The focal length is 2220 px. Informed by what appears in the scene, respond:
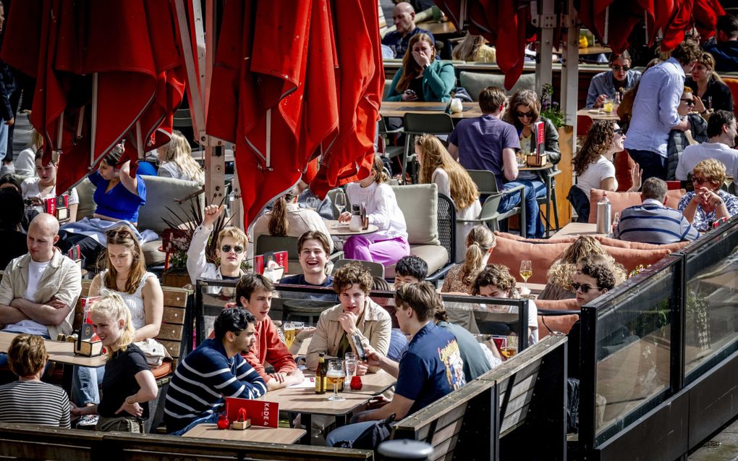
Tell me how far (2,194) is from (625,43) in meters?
8.68

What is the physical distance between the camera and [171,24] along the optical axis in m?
9.05

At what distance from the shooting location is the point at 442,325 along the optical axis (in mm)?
11578

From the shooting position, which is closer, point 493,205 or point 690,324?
point 690,324

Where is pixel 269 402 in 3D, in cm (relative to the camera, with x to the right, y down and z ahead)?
(-49, 84, 1081)

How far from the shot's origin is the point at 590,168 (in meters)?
21.5

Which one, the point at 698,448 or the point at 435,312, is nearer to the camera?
the point at 435,312

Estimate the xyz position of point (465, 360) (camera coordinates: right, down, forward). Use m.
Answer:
(0.50, 0.68, 11.55)

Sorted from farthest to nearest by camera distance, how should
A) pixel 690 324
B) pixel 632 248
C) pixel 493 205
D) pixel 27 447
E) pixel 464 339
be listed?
pixel 493 205
pixel 632 248
pixel 690 324
pixel 464 339
pixel 27 447

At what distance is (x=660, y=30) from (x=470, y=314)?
1275 cm

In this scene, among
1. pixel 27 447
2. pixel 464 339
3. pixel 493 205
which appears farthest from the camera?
pixel 493 205

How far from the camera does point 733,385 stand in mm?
15336

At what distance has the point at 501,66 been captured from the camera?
75.4 feet

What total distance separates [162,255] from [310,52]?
1051 cm

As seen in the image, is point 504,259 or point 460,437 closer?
point 460,437

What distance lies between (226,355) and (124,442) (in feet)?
11.7

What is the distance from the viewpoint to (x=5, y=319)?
50.0ft

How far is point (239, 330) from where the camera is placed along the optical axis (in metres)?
11.6

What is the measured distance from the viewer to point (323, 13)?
8836mm

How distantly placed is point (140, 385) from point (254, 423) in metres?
1.84

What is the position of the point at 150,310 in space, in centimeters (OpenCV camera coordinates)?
(-140, 51, 1420)

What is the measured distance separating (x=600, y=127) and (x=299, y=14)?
12933 millimetres

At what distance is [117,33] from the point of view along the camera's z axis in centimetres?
853
